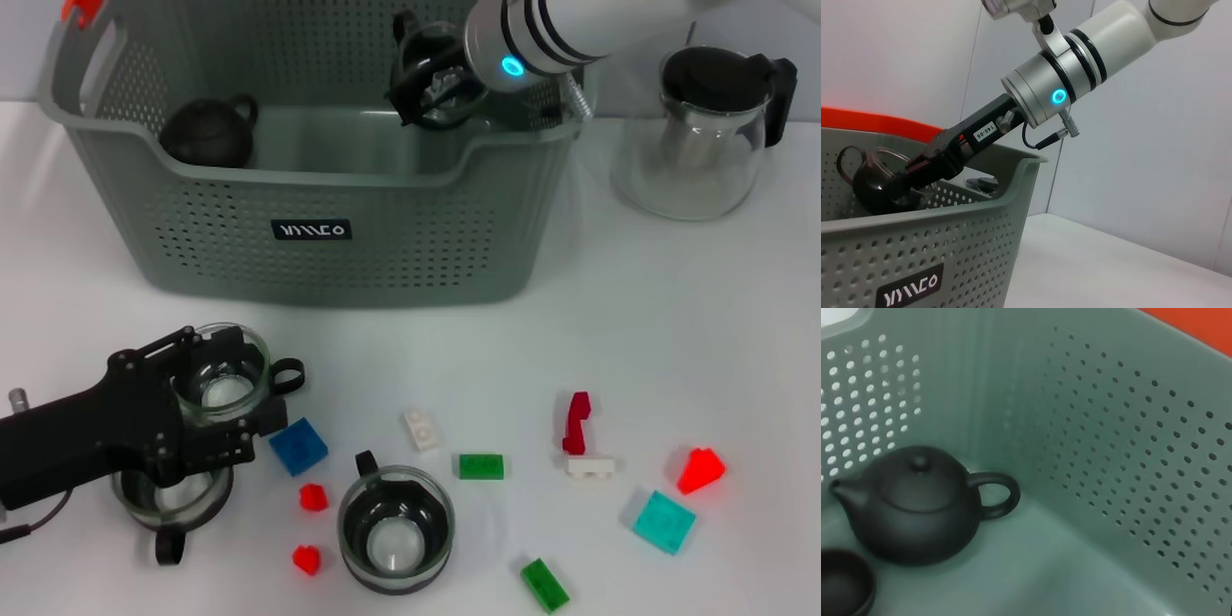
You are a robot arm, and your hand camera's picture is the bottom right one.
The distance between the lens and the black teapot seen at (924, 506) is 33.0 cm.
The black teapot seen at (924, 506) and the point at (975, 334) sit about 10.4 cm from each other.
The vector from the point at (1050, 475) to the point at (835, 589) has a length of 14.5 cm.
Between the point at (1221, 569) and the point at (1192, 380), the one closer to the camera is the point at (1192, 380).
